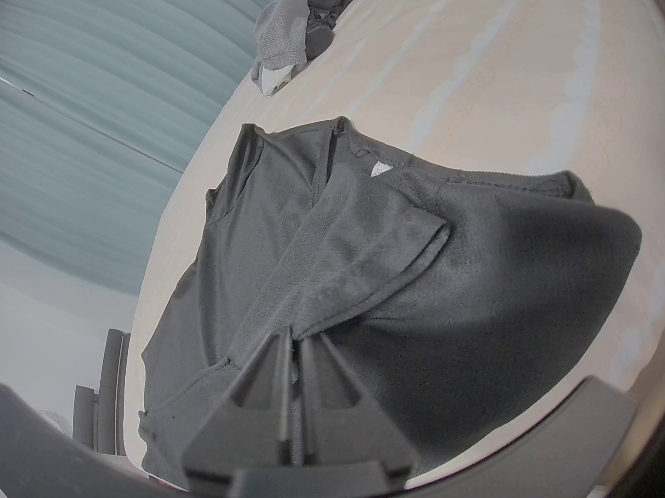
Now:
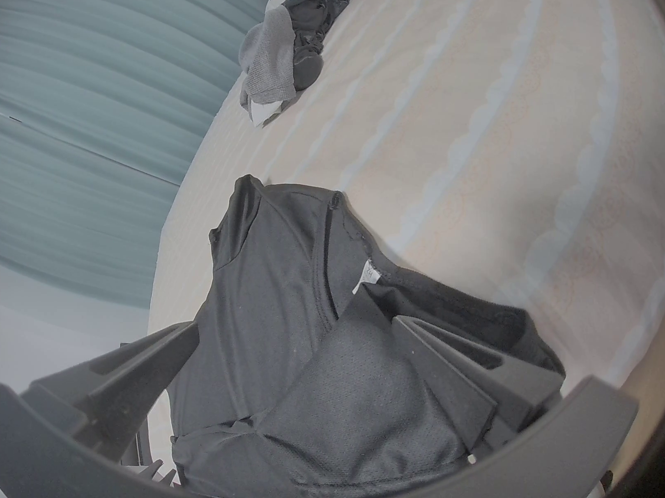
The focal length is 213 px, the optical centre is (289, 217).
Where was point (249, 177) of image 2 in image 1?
[253, 125]
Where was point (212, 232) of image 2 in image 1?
[209, 192]
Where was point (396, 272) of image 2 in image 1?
[410, 161]
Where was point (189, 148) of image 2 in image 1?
[196, 136]
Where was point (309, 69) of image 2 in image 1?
[320, 39]
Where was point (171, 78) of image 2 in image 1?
[185, 65]
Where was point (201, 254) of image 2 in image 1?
[194, 224]
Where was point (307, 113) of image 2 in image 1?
[316, 72]
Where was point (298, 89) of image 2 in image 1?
[309, 57]
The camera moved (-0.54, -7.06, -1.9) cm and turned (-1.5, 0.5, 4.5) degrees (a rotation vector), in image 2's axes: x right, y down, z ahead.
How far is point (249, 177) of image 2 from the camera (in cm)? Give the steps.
In image 1: (253, 125)
Lens distortion: small
With the camera's turn undone = (253, 125) rotated by (1.5, -0.5, -4.5) degrees = (243, 121)
Shift in y = 121 - 177 = -56 px
Pixels from centre = 121 - 217 = -96 px
Depth = (focal length * move down - pixels from centre * move ahead) / shift = (213 * (-7.06) - (-96) * (-1.9)) / (-56) = (-1503.78 - 182.4) / (-56) = -1686.18 / (-56) = 30.1 cm
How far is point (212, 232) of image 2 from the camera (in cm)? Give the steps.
In image 1: (209, 192)
Lens distortion: small
With the camera's turn undone = (209, 192) rotated by (1.5, -0.5, -4.5) degrees = (205, 193)
Shift in y = 193 - 232 = -39 px
Pixels from centre = 193 - 217 = -24 px
Depth = (focal length * move down - pixels from centre * move ahead) / shift = (213 * (-7.06) - (-24) * (-1.9)) / (-39) = (-1503.78 - 45.6) / (-39) = -1549.38 / (-39) = 39.7 cm
